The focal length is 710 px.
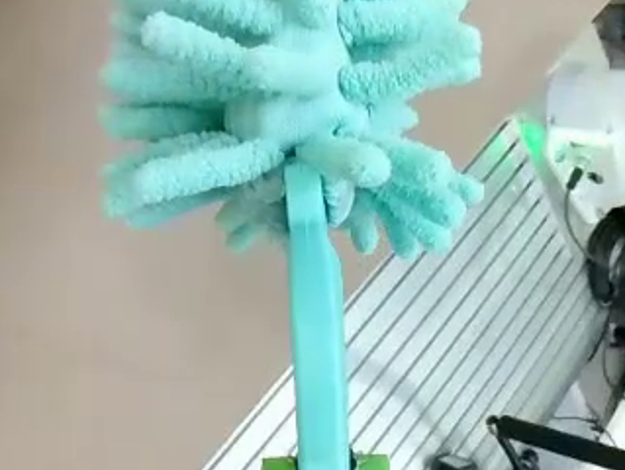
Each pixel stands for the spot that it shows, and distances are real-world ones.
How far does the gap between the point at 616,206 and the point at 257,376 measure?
0.636m

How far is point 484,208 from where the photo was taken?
2.688ft

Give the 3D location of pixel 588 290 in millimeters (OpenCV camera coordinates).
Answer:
(401, 74, 978)

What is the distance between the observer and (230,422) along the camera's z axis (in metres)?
0.464

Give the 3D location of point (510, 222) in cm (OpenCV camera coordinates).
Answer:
(24.2, -1.9, 85.0)

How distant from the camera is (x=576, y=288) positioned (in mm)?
953

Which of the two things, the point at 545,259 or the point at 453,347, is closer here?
the point at 453,347

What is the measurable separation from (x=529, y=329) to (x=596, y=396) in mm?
227

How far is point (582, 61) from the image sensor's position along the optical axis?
88.8 centimetres

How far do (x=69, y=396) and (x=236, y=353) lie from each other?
4.60 inches

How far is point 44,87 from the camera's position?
371 millimetres

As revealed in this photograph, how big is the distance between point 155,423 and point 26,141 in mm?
191

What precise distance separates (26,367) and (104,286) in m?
0.065

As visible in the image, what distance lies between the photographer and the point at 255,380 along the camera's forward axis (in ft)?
1.559

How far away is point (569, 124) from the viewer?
0.845 m

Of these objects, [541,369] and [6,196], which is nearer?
[6,196]

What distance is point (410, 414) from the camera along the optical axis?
0.770 metres

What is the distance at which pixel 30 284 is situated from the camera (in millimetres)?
375

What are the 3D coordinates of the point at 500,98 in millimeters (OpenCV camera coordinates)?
(164, -123, 608)

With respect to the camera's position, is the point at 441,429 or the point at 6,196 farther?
the point at 441,429

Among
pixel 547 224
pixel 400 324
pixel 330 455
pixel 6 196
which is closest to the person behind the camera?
pixel 330 455

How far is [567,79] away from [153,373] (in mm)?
671

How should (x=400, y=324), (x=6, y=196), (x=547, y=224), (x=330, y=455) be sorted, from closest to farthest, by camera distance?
1. (x=330, y=455)
2. (x=6, y=196)
3. (x=400, y=324)
4. (x=547, y=224)
